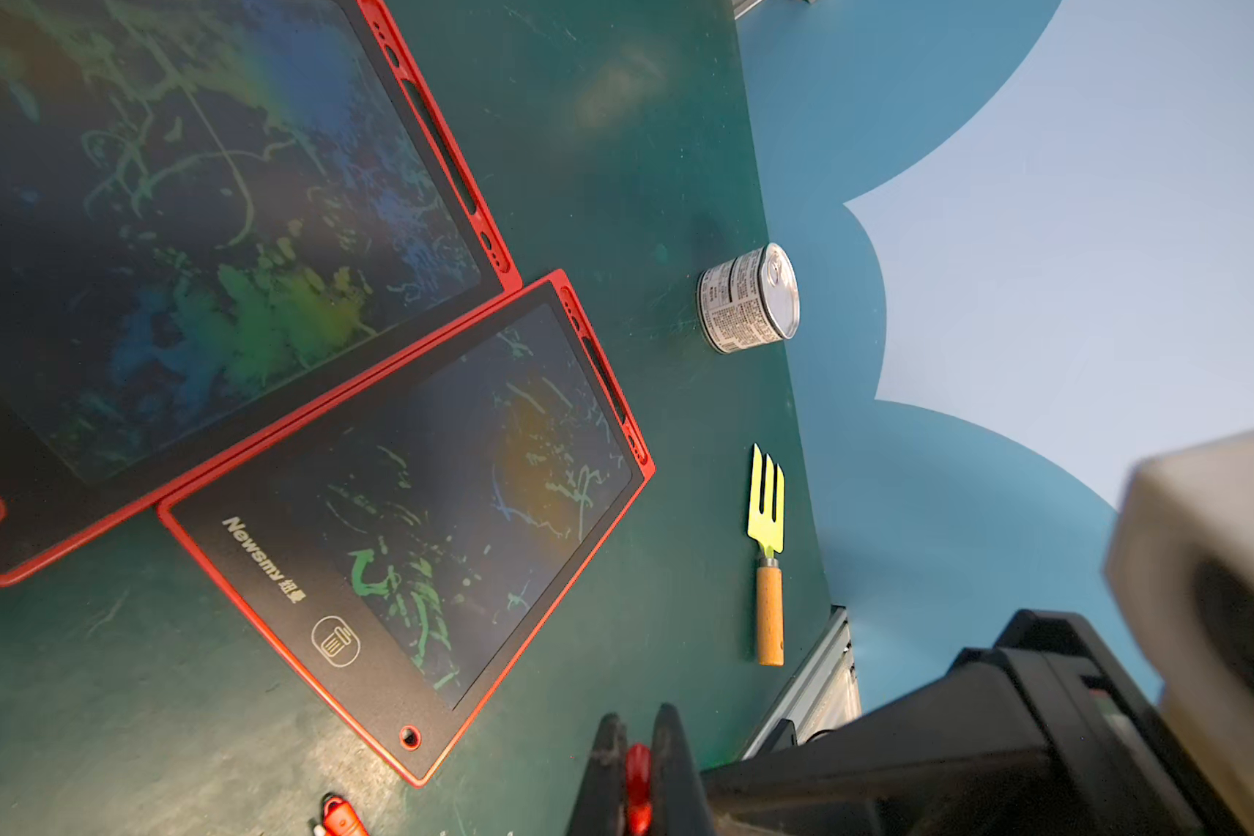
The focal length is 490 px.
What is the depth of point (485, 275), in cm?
25.3
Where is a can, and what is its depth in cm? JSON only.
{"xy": [748, 294], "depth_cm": 38.4}
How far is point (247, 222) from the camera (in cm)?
17.8
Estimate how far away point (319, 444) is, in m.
0.189
